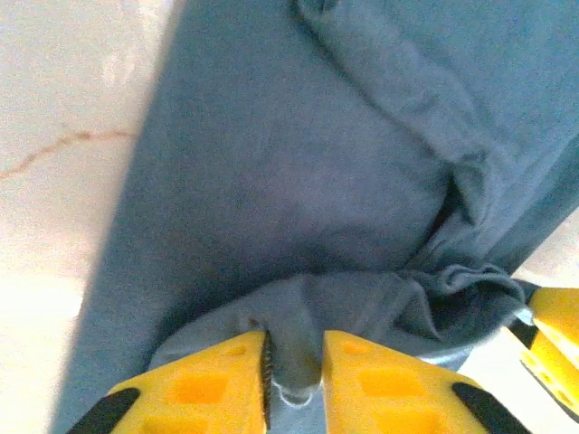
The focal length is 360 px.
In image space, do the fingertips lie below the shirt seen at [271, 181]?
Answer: Yes.
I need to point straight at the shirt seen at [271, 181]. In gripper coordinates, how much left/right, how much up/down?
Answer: 0.7 centimeters to the left, 3.8 centimeters up.
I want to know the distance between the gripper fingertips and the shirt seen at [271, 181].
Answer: About 4.5 centimeters.
